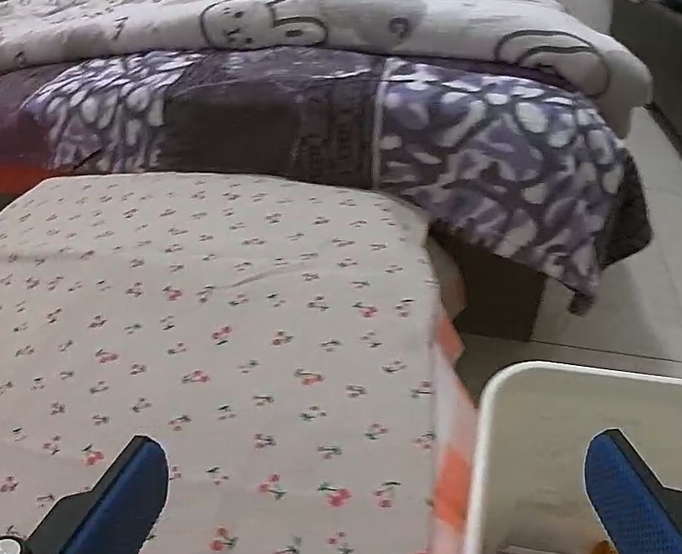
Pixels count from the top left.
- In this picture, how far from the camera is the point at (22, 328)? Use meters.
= 0.387
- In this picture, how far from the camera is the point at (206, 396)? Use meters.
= 0.330
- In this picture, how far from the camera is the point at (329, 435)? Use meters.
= 0.303
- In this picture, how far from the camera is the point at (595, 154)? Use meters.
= 0.516
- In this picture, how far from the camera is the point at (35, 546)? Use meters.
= 0.066
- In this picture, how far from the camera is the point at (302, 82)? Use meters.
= 0.576
